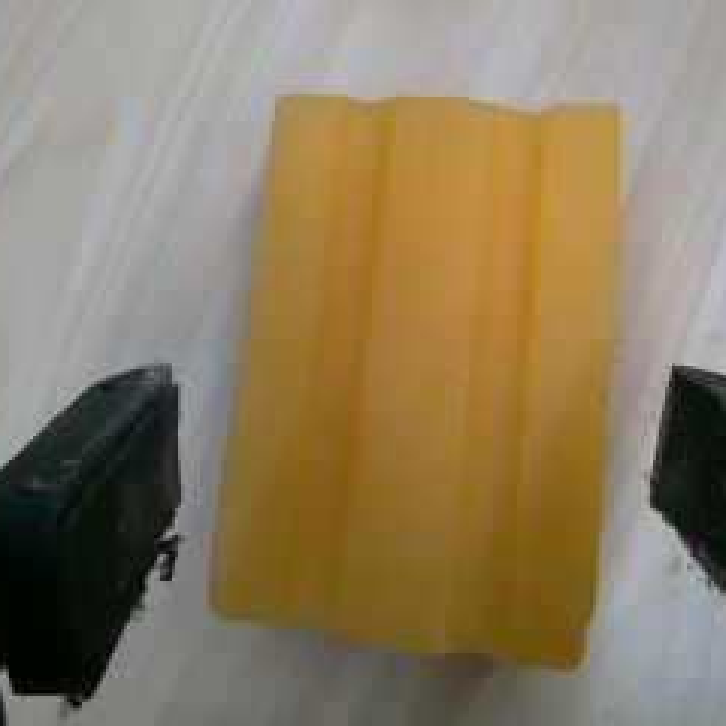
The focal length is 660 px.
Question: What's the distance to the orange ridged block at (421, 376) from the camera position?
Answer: approximately 4.8 inches

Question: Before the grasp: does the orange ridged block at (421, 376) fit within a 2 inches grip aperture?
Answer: no

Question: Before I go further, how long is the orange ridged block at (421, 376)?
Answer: approximately 4.2 inches

